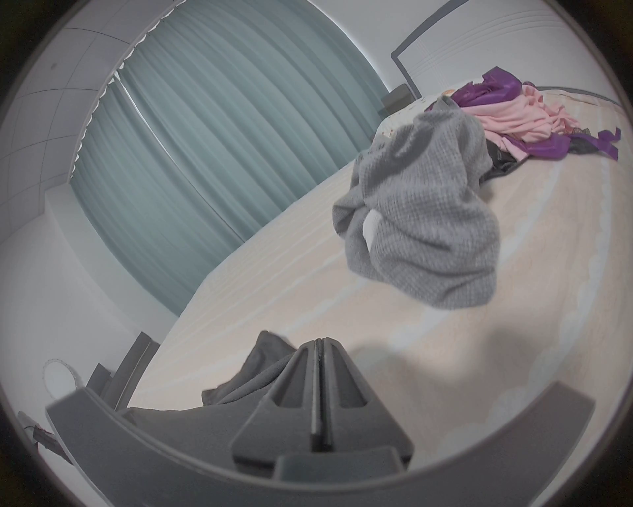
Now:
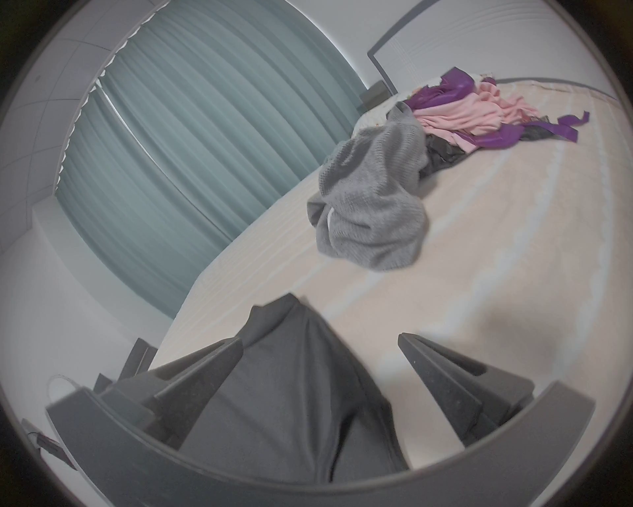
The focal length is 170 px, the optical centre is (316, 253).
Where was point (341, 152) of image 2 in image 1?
[395, 138]
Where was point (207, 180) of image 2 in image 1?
[222, 179]
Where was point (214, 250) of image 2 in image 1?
[227, 249]
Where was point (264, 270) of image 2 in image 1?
[277, 282]
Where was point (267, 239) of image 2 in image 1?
[281, 245]
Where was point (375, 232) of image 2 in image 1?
[459, 257]
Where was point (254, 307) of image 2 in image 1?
[263, 332]
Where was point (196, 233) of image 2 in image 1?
[208, 232]
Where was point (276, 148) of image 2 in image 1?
[294, 150]
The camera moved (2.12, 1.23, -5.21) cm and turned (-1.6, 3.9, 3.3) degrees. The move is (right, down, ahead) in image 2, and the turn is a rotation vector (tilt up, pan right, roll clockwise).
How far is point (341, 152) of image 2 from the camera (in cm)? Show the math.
In image 1: (395, 138)
Lens distortion: too large to triangulate
Estimated depth: about 16.1 cm
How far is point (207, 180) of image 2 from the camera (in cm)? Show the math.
In image 1: (222, 179)
Lens distortion: too large to triangulate
Estimated depth: about 116.2 cm
